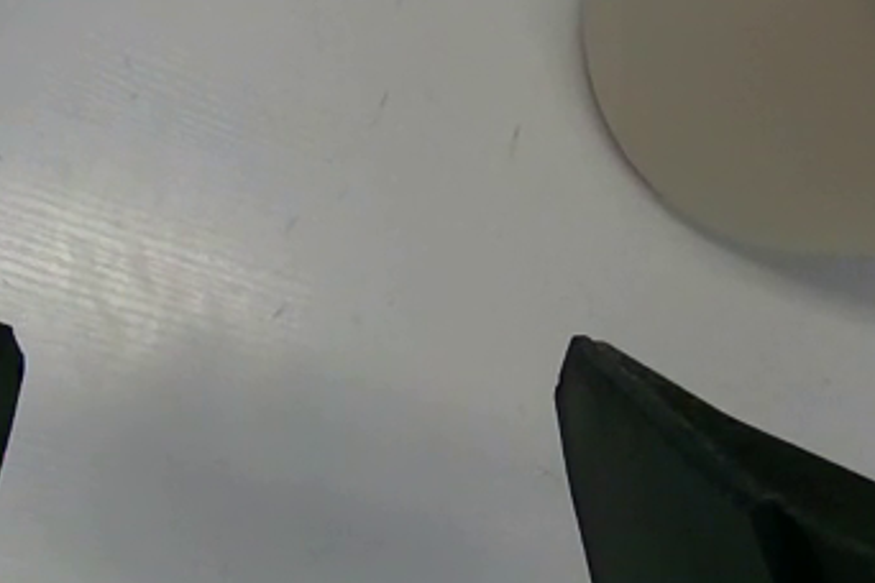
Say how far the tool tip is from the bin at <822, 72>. 21 cm
